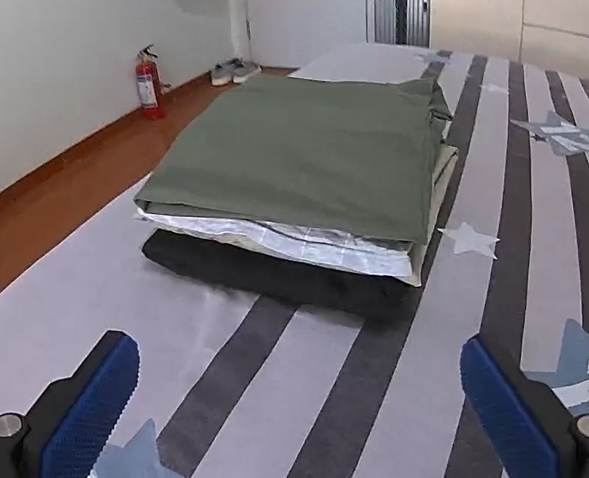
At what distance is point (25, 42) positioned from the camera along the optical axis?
4.087 feet

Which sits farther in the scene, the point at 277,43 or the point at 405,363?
the point at 277,43

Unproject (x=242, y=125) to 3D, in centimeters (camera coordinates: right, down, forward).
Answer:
(-5.2, -11.1, 41.7)

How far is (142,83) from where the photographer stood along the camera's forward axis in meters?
1.806

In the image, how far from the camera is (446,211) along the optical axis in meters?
0.468

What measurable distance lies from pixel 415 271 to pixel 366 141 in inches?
5.04

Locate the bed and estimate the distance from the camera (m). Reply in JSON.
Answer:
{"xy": [560, 244], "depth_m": 0.413}

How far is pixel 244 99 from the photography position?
457 millimetres

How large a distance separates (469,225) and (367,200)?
6.89 inches

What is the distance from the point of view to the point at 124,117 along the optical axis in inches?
71.77

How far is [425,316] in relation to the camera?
0.355 meters

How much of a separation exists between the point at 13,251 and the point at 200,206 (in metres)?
1.146

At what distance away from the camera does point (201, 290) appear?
1.286ft

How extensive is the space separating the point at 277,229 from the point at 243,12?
2285 millimetres

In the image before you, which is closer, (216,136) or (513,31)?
(216,136)

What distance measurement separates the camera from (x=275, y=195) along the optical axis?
351 mm

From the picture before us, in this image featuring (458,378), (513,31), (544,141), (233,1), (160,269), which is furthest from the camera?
(233,1)

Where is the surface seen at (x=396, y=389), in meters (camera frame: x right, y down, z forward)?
(0.074, 0.112, 0.301)
